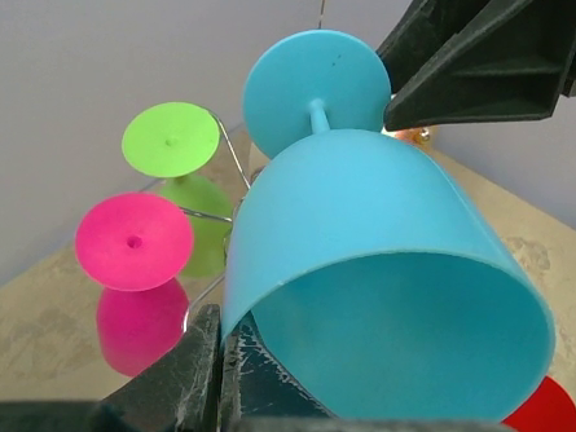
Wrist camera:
Prompt: Camera-to-surface at (277, 83) range in centimetres?
Response: ~25.2 centimeters.

Prompt: If I'm looking through this camera, how far away is the surface at (422, 124) in centimetres?
Response: ~24.9 centimeters.

Prompt: Who's farther from the camera here, the surface at (3, 375) or the surface at (308, 380)?
Response: The surface at (3, 375).

Prompt: Find the distance between the surface at (102, 242) and the camera. Give it in centimetres.
Response: ~31.9 centimeters.

